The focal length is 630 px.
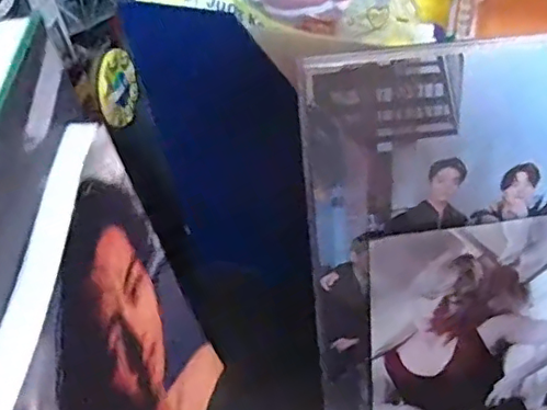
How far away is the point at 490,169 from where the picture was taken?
1.261 feet

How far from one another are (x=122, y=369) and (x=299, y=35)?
0.254 metres

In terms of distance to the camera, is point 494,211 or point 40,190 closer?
point 40,190

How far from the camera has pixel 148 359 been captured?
46.6 centimetres

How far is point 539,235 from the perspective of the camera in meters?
0.410

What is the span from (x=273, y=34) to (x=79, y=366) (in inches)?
9.81

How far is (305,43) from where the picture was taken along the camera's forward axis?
0.439m

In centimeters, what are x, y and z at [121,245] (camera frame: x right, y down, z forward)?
(-9.9, 2.7, 42.6)

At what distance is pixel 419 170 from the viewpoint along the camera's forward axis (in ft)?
1.254

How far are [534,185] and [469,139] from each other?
6.3 centimetres

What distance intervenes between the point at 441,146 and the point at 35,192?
0.231 metres

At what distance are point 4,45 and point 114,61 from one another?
0.678 feet

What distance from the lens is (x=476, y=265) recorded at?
42.2cm

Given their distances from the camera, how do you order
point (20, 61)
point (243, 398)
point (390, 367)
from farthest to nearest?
point (243, 398)
point (390, 367)
point (20, 61)

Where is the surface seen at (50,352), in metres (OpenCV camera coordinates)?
(-0.107, 0.072, 0.314)

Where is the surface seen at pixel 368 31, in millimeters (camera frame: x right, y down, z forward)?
(67, -120, 441)

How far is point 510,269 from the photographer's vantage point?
424 mm

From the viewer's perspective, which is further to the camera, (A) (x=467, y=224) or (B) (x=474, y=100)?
(A) (x=467, y=224)

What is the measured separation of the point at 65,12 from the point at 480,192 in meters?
0.325

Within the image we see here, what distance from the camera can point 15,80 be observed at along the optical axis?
1.148 ft

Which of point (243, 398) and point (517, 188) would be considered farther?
point (243, 398)

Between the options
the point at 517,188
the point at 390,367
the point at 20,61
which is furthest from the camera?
the point at 390,367

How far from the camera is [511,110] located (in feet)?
1.190
